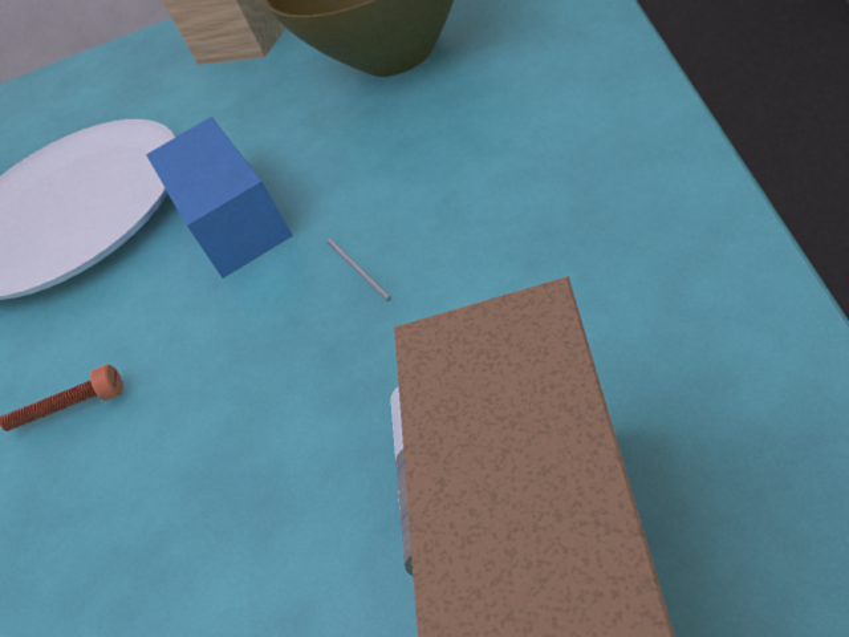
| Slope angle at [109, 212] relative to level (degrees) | 0 |
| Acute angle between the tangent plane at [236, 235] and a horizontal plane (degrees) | 90 |
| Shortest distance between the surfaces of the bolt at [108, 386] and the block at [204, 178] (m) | 0.068 |
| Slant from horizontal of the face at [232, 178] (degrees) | 0 |
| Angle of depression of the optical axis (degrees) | 43 |
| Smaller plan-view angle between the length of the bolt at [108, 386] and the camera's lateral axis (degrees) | 12 |
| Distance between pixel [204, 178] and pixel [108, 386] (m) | 0.114 |
